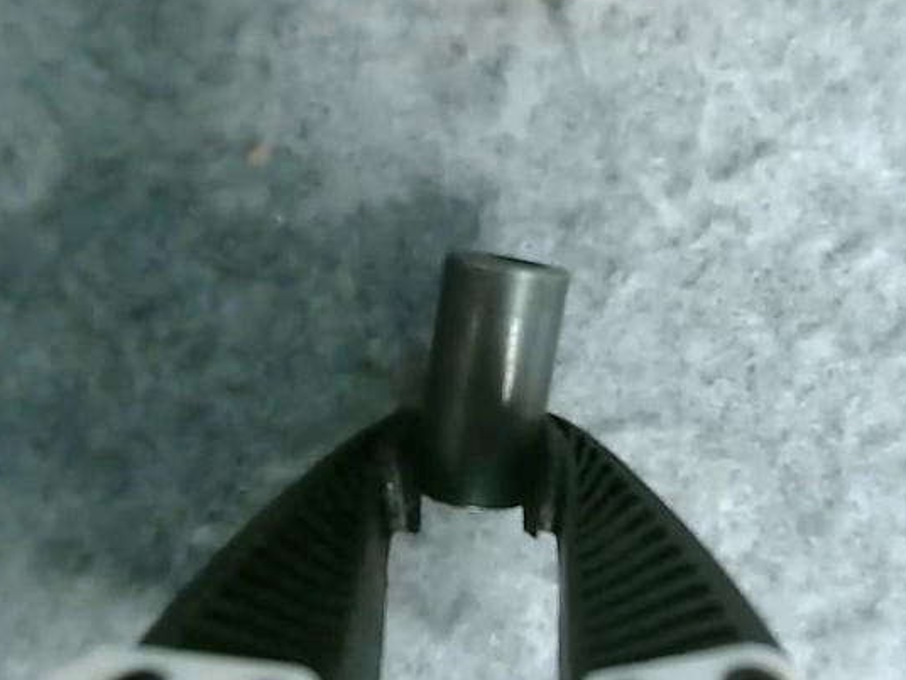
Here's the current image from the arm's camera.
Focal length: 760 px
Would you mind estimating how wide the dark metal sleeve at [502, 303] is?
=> 1.8 cm
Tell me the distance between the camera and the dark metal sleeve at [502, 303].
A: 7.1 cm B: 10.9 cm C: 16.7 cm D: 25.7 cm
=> B
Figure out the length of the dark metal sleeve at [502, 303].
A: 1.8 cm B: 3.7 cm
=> B
